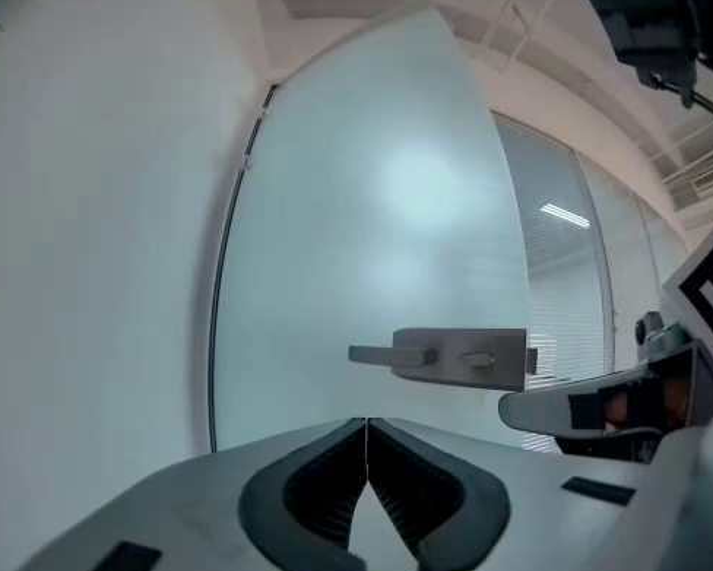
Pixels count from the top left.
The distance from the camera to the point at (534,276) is 88.6 centimetres.
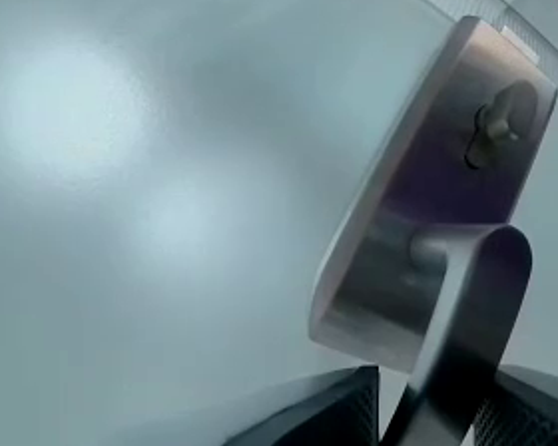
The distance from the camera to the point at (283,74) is 51.0 centimetres.
